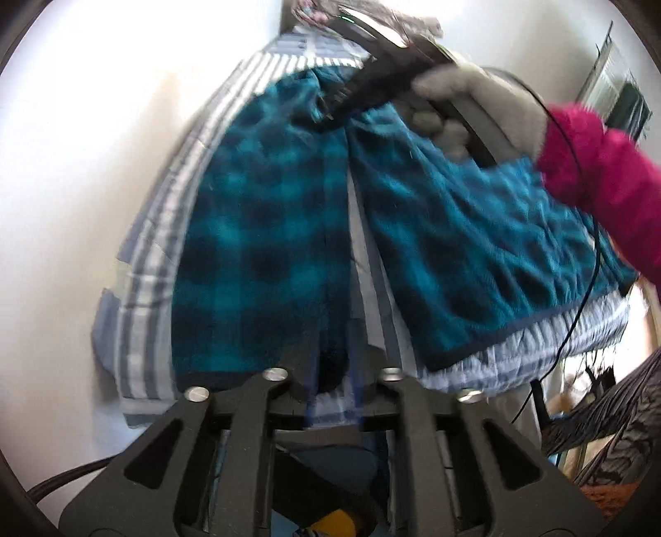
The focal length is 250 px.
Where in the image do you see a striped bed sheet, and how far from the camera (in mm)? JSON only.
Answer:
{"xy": [152, 264], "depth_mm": 174}

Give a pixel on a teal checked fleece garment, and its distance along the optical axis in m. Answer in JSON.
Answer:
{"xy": [256, 247], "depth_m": 0.180}

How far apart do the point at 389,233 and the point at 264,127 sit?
0.626 feet

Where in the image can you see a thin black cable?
(597, 256)

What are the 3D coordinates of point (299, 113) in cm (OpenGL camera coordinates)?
(-3.8, 18.6, -27.6)

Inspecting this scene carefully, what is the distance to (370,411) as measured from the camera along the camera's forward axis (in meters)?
0.06

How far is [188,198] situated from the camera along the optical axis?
21.3 centimetres

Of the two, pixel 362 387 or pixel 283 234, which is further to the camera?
pixel 283 234

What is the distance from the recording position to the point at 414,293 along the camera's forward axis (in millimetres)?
179

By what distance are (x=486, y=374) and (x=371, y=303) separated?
12.2 cm

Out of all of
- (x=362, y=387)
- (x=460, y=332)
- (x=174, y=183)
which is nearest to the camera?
(x=362, y=387)

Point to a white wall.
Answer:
[83, 165]

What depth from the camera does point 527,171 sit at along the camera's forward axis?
375 mm

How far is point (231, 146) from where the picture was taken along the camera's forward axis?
245mm

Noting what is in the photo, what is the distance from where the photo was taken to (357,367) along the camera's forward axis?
0.260 feet

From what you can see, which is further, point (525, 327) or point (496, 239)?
point (496, 239)

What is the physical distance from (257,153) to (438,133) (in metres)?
0.18

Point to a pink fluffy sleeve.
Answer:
(598, 174)

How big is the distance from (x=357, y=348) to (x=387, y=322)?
92mm

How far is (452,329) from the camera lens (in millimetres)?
157

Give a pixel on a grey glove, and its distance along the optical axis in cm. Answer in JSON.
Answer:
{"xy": [508, 108], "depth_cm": 14.4}

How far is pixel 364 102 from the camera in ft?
0.62

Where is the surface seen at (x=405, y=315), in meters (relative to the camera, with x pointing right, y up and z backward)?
(0.057, -0.041, -0.178)
